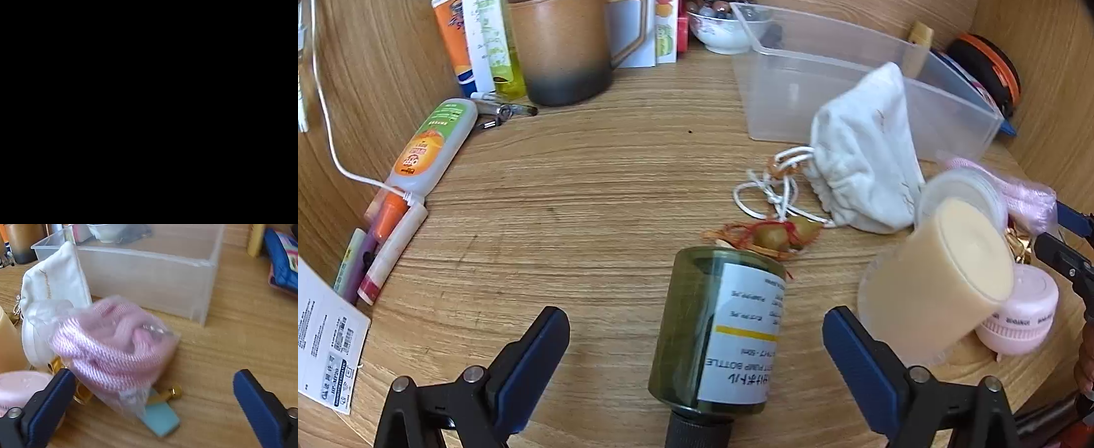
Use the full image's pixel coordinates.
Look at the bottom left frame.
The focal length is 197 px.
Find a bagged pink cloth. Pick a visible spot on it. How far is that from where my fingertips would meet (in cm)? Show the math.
Where the fingertips would meet: at (155, 372), depth ~ 12.9 cm
Bagged pink cloth: at (115, 347), depth ~ 12.4 cm
Ahead = object depth - fingertip depth = 12.4 - 12.9 = -0.5 cm
Right of the fingertips ~ -2.6 cm
Down from the fingertips ~ -1.7 cm
Total distance = sqrt(ahead**2 + right**2 + down**2) = sqrt((-0.5)**2 + (-2.6)**2 + (-1.7)**2) = 3.1 cm
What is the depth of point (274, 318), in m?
0.223
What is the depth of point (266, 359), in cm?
17.7
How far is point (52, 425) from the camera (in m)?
0.071
